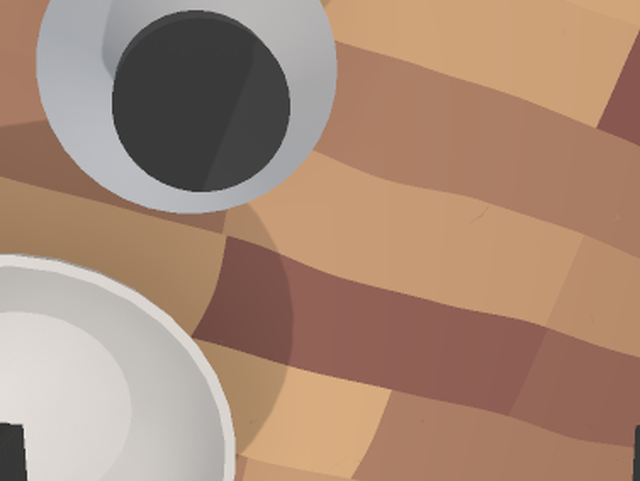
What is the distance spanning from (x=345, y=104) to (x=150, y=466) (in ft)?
0.419

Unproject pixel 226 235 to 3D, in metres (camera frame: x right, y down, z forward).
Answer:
(-0.028, -0.002, 0.310)

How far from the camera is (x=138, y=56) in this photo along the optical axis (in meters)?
0.169

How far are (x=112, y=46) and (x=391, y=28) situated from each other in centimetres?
13.0

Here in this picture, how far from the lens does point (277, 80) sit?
0.570 feet

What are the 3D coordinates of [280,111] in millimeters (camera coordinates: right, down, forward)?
(-7, -22, 175)

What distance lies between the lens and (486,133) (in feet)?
1.029

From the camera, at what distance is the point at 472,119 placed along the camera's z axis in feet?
1.022

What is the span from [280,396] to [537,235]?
0.326ft

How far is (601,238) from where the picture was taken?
332 mm

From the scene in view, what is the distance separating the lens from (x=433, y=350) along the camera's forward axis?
33.5 centimetres

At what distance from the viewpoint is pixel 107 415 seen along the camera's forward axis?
318 millimetres

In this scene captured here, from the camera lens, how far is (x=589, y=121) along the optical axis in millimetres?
318

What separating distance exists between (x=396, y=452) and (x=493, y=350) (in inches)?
1.90

